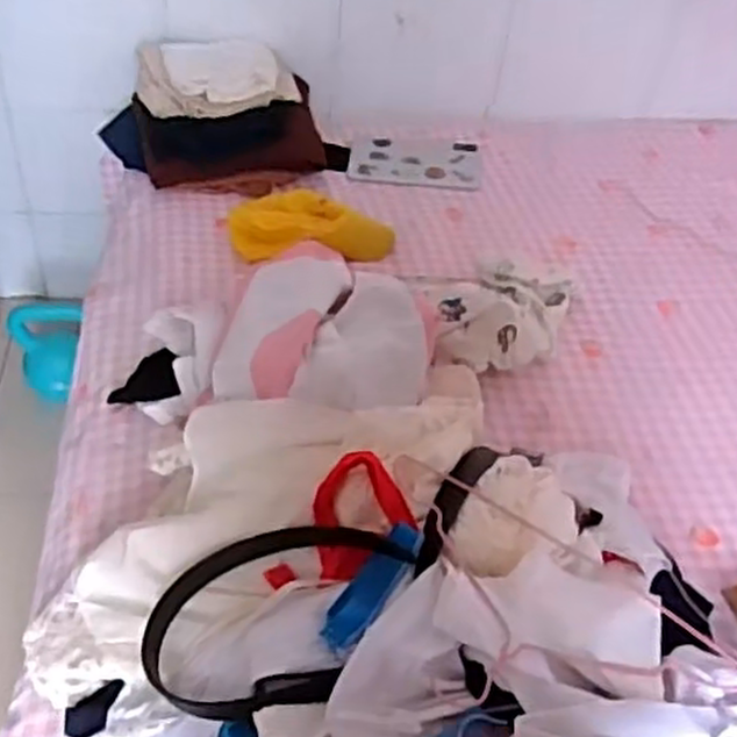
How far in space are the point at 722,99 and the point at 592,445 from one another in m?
0.960

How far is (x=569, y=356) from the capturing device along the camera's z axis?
1347 millimetres

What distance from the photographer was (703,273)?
1.534 m

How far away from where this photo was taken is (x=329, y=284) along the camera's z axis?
1.154 metres

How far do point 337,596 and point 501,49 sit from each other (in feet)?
4.002

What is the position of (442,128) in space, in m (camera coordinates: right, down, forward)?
(0.141, -0.464, 1.761)

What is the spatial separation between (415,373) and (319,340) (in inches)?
4.64

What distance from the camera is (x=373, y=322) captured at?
1.065 m

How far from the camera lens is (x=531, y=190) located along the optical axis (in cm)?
164.8

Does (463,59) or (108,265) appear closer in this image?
(108,265)

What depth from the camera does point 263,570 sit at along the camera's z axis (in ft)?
3.038

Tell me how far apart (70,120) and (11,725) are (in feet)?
3.998

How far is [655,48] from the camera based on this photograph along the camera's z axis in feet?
5.871

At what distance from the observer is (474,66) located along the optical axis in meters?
1.748

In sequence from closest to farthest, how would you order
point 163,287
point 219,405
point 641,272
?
1. point 219,405
2. point 163,287
3. point 641,272

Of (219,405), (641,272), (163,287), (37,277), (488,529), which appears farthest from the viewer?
(37,277)

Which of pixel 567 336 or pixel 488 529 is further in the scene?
pixel 567 336

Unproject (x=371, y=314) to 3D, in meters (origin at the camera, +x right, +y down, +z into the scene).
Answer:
(0.003, -0.065, 1.082)

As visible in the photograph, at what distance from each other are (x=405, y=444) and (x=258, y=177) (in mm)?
770

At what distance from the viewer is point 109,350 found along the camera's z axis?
51.48 inches

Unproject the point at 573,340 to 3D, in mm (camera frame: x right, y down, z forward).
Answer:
(309, -42, 1378)

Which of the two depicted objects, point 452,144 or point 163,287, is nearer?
point 163,287

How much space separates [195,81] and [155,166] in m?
0.160
